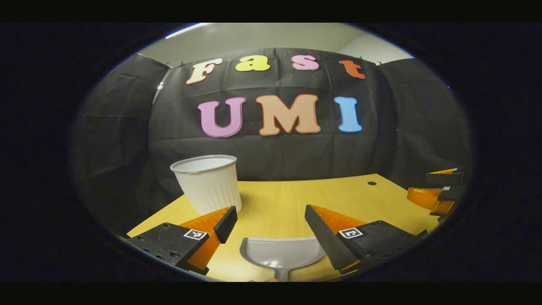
Q1. Do you think pixel (178, 227) or pixel (200, 218) is closer to the camera?
A1. Pixel (178, 227)

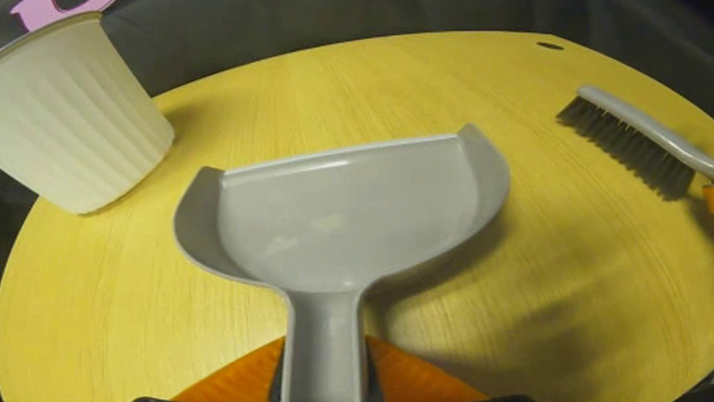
Q2. Do you think the grey dustpan at (340, 211) or pixel (561, 396) is closer to the camera?
A2. Pixel (561, 396)

